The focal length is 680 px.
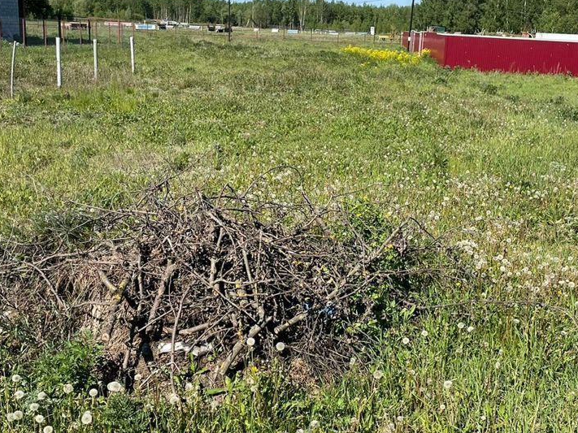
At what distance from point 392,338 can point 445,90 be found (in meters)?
15.9

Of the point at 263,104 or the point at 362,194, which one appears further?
the point at 263,104

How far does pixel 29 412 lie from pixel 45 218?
2.40m

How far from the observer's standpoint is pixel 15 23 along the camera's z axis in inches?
1385

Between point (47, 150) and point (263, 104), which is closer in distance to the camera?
point (47, 150)

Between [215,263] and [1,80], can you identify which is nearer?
[215,263]

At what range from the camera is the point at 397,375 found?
144 inches

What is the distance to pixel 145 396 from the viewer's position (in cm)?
349

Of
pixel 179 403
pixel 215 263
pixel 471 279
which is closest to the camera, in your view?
pixel 179 403

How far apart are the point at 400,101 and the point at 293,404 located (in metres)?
12.5

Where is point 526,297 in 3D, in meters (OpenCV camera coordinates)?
(1.63, 0.56, 4.56)

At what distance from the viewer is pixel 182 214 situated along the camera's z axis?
4.31 metres

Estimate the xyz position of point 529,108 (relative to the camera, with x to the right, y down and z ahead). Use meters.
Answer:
(5.56, -2.50, 15.15)

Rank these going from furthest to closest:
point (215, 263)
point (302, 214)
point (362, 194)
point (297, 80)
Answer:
point (297, 80)
point (362, 194)
point (302, 214)
point (215, 263)

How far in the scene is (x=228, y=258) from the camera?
12.9 feet

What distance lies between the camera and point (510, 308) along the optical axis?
14.4 feet

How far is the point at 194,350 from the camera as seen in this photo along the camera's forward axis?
12.0 feet

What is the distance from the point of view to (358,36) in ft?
252

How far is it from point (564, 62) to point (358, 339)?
2652 centimetres

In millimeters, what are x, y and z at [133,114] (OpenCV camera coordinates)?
(-2746, -1829, 12199)

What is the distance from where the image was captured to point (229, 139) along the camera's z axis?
33.4 feet

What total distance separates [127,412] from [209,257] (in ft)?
3.73

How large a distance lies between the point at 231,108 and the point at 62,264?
9.11 m
